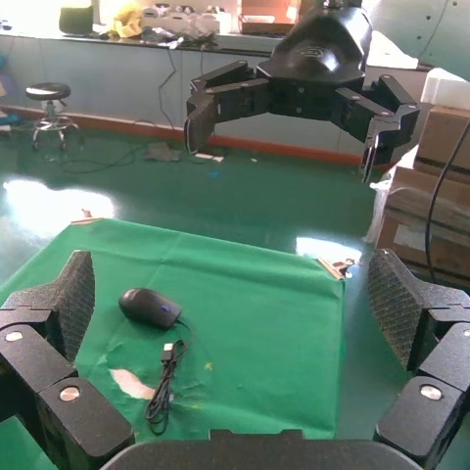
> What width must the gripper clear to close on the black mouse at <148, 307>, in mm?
~50 mm
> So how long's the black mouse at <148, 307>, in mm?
~94 mm
